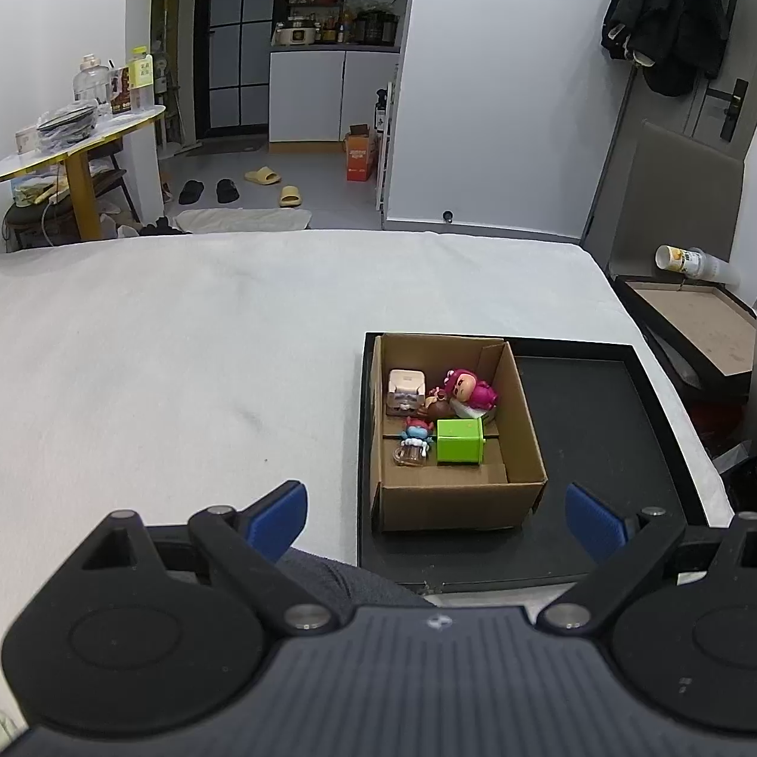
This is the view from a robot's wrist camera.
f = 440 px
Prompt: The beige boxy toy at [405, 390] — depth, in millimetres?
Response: Approximately 515 millimetres.

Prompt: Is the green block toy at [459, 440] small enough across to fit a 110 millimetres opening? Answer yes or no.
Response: Yes.

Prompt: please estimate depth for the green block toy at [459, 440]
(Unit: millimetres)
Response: Approximately 479 millimetres.

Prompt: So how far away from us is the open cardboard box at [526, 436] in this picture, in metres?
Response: Approximately 0.453 metres.

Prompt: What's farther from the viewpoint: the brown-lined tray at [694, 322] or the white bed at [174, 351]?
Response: The brown-lined tray.

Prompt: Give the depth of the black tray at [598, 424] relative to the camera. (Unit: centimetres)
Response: Approximately 59.1 centimetres.

